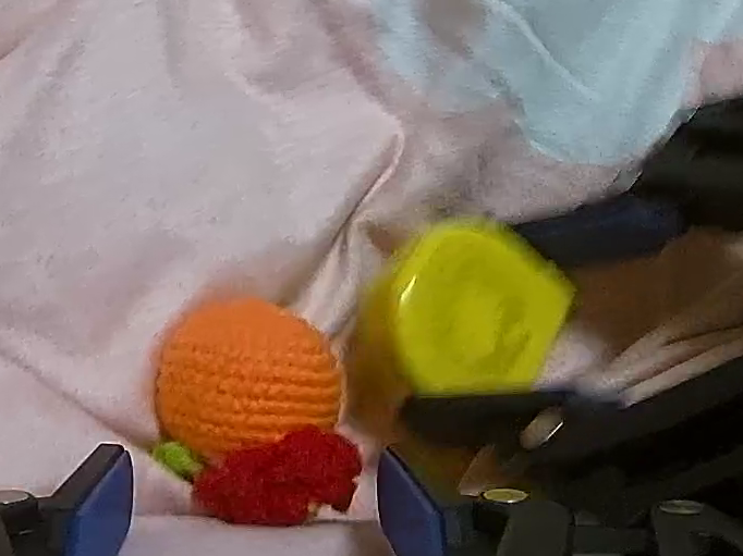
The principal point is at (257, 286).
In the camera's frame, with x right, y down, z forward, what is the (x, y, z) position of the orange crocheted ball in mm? [-3, 23, 179]
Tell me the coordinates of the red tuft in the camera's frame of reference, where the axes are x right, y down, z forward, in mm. [5, 45, 170]
